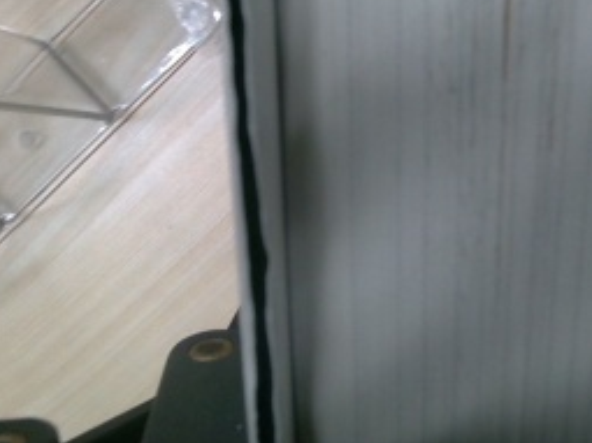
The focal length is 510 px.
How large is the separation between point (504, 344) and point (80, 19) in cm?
26.3

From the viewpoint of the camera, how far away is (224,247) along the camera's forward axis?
0.882 feet

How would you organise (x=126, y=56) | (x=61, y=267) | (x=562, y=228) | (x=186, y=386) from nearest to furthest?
(x=562, y=228) → (x=186, y=386) → (x=126, y=56) → (x=61, y=267)

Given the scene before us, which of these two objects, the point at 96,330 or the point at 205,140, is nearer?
the point at 205,140

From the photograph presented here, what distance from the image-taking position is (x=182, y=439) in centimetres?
6.4

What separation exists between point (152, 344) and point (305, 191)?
24.9 centimetres

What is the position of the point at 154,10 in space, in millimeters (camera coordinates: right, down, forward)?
(-65, -100, 253)

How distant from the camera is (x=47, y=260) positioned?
279mm

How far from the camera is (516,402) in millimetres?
54

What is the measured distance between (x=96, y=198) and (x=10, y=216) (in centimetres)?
4.4

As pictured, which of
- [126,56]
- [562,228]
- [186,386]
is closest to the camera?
[562,228]

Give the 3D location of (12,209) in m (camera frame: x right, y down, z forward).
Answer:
(-0.139, -0.006, 0.275)

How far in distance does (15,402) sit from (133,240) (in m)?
0.11

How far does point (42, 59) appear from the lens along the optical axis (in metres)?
0.26

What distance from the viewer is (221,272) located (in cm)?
27.1

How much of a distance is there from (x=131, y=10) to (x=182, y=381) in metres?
0.23

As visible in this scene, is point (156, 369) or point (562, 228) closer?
point (562, 228)

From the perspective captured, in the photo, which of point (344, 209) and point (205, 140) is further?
point (205, 140)

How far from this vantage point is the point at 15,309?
0.28 meters

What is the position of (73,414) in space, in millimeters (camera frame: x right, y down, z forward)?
(-119, 105, 291)

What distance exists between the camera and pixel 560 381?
2.07 inches

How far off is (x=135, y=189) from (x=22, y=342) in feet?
0.34

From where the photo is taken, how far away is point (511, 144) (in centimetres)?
5.0
